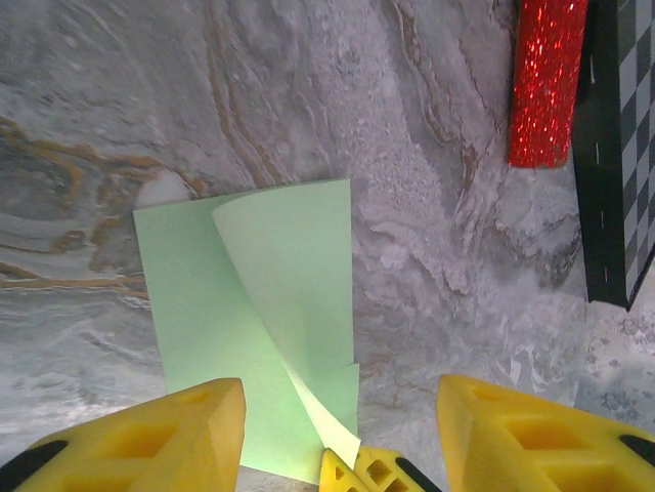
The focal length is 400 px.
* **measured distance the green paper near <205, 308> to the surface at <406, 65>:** 0.161 m
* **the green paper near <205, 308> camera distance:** 0.162 m
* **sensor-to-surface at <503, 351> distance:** 0.359 m
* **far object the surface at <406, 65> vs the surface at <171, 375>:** The surface at <406, 65>
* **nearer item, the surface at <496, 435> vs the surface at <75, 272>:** The surface at <496, 435>
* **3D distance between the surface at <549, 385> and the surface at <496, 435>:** 0.475 m
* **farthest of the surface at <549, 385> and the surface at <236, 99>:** The surface at <549, 385>
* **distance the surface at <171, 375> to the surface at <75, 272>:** 0.055 m
